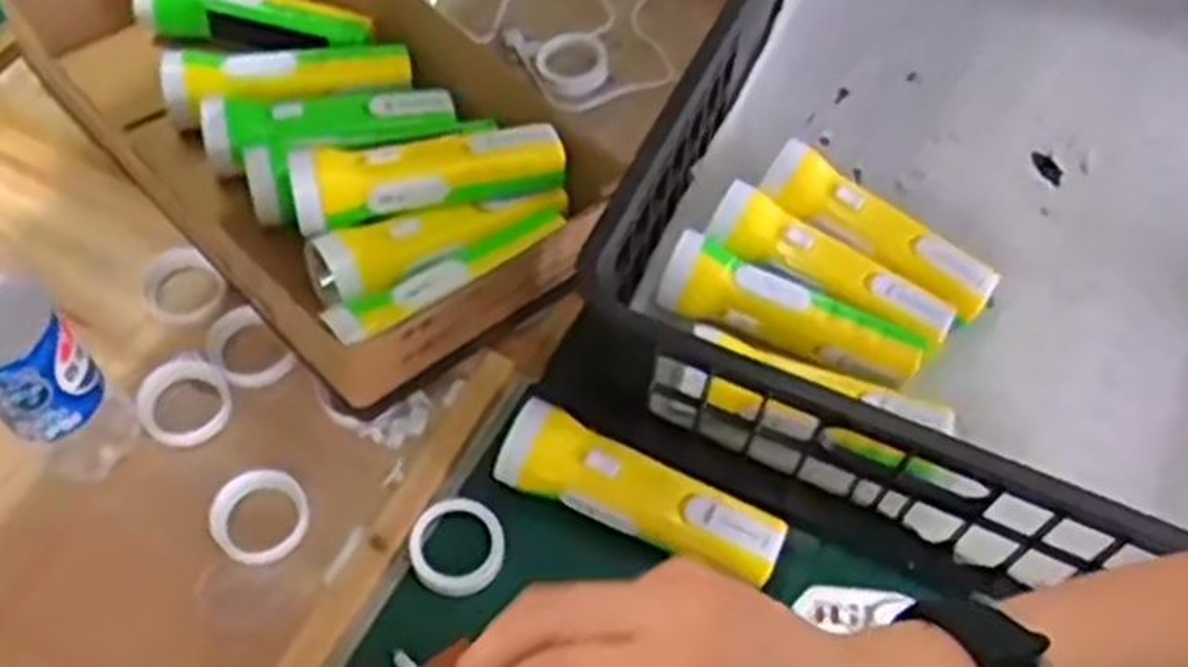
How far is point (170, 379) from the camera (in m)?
0.664
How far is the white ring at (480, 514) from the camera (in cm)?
63.1
